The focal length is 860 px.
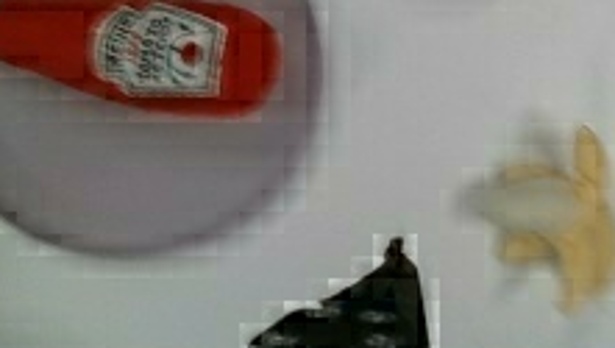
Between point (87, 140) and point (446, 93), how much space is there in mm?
248

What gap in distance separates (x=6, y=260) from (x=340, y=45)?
0.887ft

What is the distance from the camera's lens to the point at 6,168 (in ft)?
1.979

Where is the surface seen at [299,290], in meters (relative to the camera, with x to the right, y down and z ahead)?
(-0.005, 0.079, 0.587)

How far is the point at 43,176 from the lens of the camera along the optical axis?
60.4cm

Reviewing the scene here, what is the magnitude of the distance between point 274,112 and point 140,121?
9.2cm

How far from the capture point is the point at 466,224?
57.5 centimetres

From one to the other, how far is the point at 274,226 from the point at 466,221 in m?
0.130

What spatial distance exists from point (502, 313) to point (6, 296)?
33.7 centimetres

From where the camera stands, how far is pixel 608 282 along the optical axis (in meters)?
0.569

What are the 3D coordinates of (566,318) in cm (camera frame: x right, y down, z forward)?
(17.4, 9.8, 57.1)

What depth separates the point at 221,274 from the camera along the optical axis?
0.592 metres

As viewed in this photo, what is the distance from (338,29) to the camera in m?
0.578

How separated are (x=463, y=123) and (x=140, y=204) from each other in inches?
8.94

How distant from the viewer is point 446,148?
0.575 metres

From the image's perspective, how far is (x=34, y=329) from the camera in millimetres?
606

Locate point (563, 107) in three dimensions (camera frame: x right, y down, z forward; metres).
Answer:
(0.173, -0.045, 0.566)

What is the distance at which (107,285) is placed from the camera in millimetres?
601
